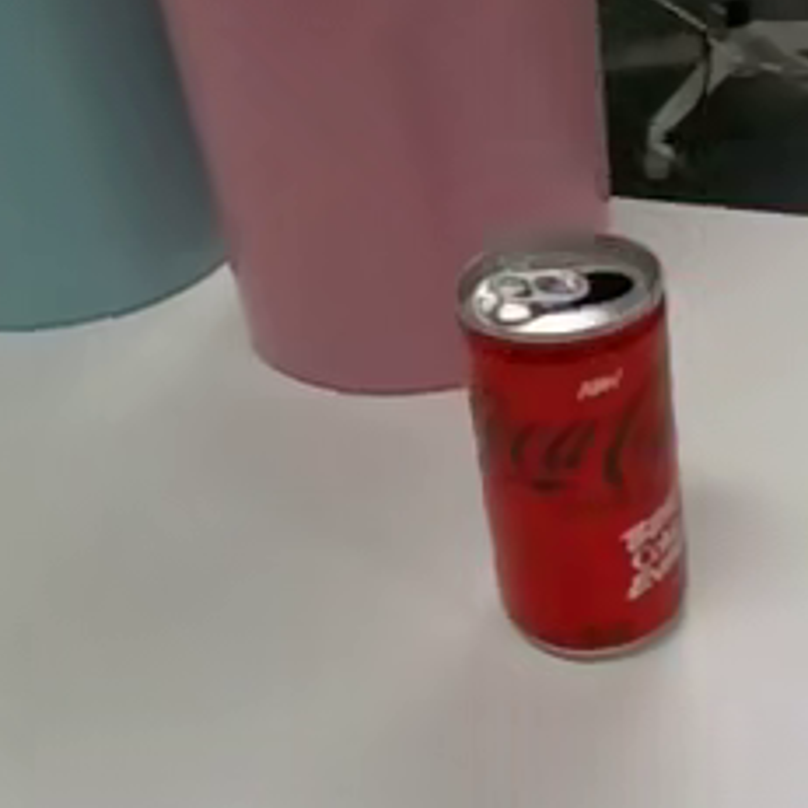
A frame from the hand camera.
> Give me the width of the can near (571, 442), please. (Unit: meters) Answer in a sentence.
For the can near (571, 442), the width is 0.049 m.
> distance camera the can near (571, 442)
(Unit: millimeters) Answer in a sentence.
The can near (571, 442) lies at roughly 332 mm from the camera.
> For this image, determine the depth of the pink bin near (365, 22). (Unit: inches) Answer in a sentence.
The z-distance from the camera to the pink bin near (365, 22) is 16.8 in.
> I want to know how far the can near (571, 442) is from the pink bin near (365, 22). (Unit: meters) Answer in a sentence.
The distance of the can near (571, 442) from the pink bin near (365, 22) is about 0.160 m.
